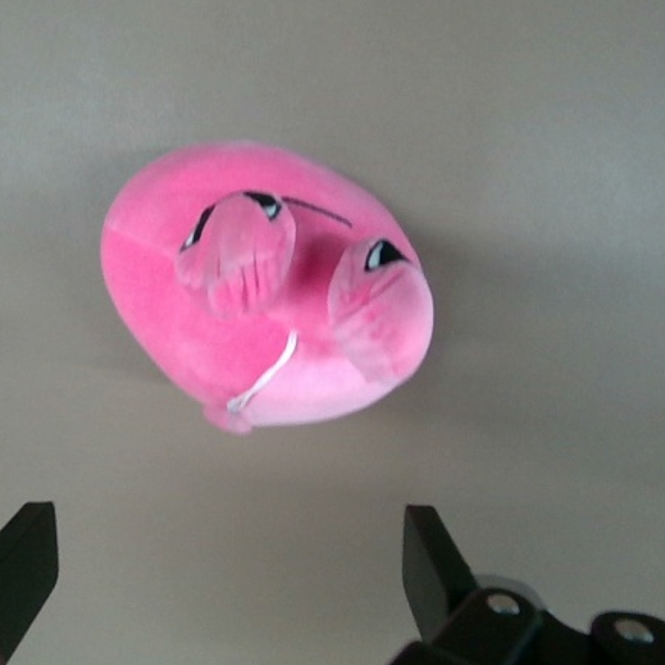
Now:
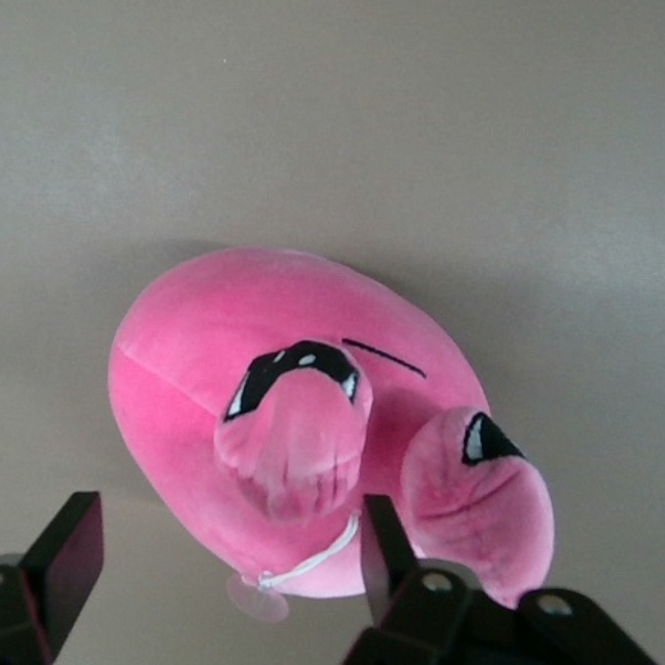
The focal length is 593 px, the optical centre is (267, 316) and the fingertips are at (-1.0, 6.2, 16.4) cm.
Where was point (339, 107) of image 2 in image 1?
[293, 21]
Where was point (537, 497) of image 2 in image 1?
[417, 288]
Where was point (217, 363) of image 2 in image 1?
[181, 222]
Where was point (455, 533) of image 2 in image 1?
[358, 323]
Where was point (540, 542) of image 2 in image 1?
[418, 320]
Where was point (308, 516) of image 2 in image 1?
[240, 306]
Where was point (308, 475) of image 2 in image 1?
[233, 267]
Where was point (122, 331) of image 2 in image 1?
[109, 214]
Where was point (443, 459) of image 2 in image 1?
[351, 271]
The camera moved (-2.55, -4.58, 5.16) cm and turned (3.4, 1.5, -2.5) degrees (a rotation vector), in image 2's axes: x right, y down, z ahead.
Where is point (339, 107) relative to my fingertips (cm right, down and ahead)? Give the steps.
Same point in image 1: (293, 21)
Lens distortion: small
Without the rotation = (293, 21) rotated by (-3.4, -1.5, 2.5) degrees = (289, 65)
Disparity in x = 289 - 339 = -50 px
Pixels from centre = 289 - 267 = 22 px
Depth = (focal length * move right - pixels from centre * move ahead) / disparity = (593 * (-2.55) - 22 * 5.16) / (-50) = (-1512.15 - 113.52) / (-50) = -1625.67 / (-50) = 32.5 cm
Right of the camera = (x - centre x) * depth / focal length = (339 - 267) * 32.5 / 593 = 3.9 cm
Down from the camera = (y - centre y) * depth / focal length = (107 - 316) * 32.5 / 593 = -11.5 cm
Offset = (right, down, depth) - fingertips = (3.9, -11.5, 32.5) - (-1.0, 6.2, 16.4) = (4.9, -17.7, 16.1) cm
Between the fingers? no
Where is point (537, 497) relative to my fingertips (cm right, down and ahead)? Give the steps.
Same point in image 1: (417, 288)
Lens distortion: small
Without the rotation = (417, 288) rotated by (-3.4, -1.5, 2.5) degrees = (401, 329)
Disparity in y = 329 - 497 = -168 px
Pixels from centre = 329 - 316 = 13 px
Depth = (focal length * move down - pixels from centre * move ahead) / disparity = (593 * (-4.58) - 13 * 5.16) / (-168) = (-2715.94 - 67.08) / (-168) = -2783.02 / (-168) = 16.6 cm
Right of the camera = (x - centre x) * depth / focal length = (537 - 267) * 16.6 / 593 = 7.6 cm
Down from the camera = (y - centre y) * depth / focal length = (497 - 316) * 16.6 / 593 = 5.1 cm
Offset = (right, down, depth) - fingertips = (7.6, 5.1, 16.6) - (-1.0, 6.2, 16.4) = (8.6, -1.1, 0.2) cm
Between the fingers? no
